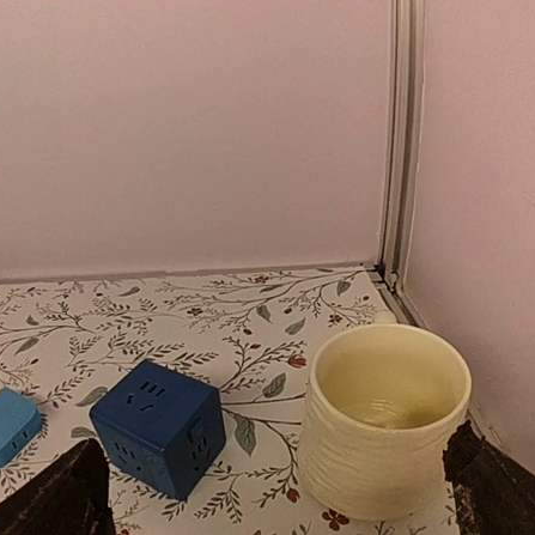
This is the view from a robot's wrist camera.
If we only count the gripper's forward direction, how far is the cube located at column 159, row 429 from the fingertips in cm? 8.3 cm
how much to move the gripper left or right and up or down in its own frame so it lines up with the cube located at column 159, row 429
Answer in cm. 6.3 cm left, 8.6 cm down
